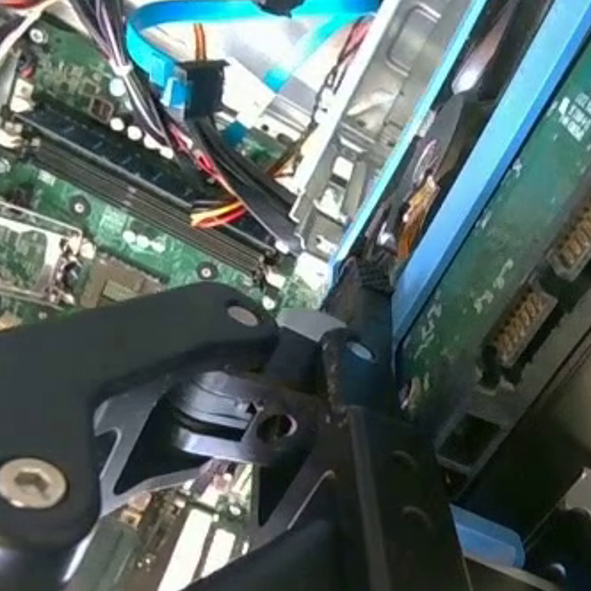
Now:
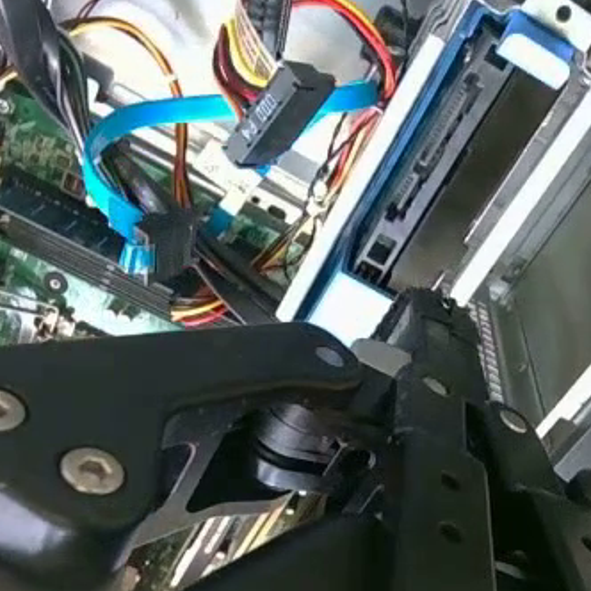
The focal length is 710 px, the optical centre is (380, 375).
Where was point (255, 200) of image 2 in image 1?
[264, 127]
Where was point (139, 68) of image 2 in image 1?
hidden
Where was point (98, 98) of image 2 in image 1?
hidden
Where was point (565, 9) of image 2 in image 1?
out of view
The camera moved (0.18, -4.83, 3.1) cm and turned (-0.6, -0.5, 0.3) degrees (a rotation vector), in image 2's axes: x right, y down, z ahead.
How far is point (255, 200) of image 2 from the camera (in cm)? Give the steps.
In image 1: (264, 127)
Lens distortion: small
With the camera's turn undone = (264, 127) rotated by (0.6, 0.5, -0.3) degrees = (269, 120)
Parallax in y = 120 − 200 = -80 px
Pixels from centre = 120 − 375 = -255 px
Depth = (focal length × move down − pixels from centre × move ahead) ÷ parallax = (710 × (-4.83) − (-255) × 3.1) ÷ (-80) = (-3429.3 − (-790.5)) ÷ (-80) = -2638.8 ÷ (-80) = 33.0 cm
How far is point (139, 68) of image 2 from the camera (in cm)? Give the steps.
In image 1: hidden, so can't triangulate
Depth ≈ 30.5 cm
